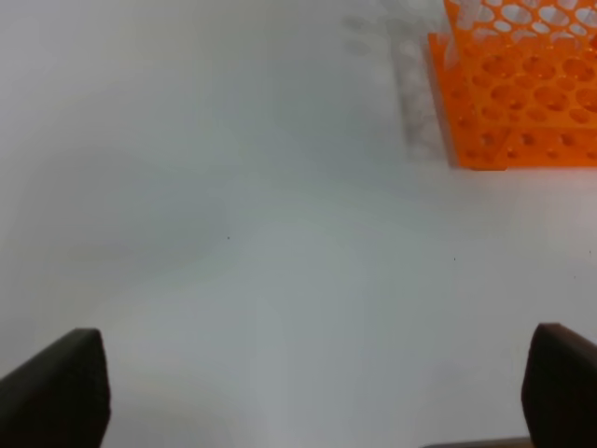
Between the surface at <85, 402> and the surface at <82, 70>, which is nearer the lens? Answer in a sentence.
The surface at <85, 402> is nearer.

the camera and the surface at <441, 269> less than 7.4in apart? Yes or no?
no

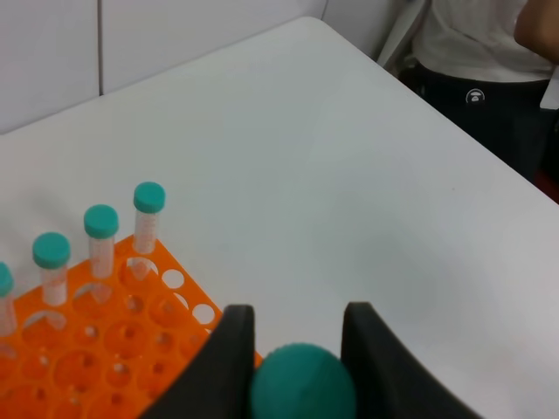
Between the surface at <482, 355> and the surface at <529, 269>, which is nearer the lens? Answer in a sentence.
The surface at <482, 355> is nearer.

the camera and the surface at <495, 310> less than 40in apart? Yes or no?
yes

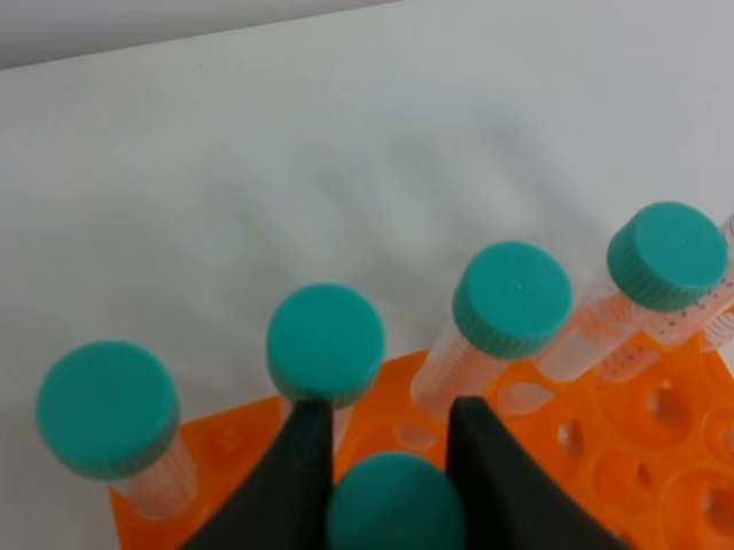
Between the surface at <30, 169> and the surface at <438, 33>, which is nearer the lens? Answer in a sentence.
The surface at <30, 169> is nearer.

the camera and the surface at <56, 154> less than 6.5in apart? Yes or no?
no

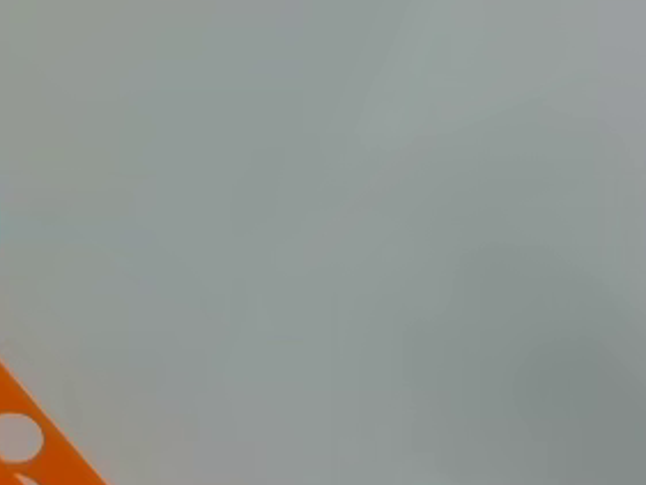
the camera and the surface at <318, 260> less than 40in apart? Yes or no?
yes

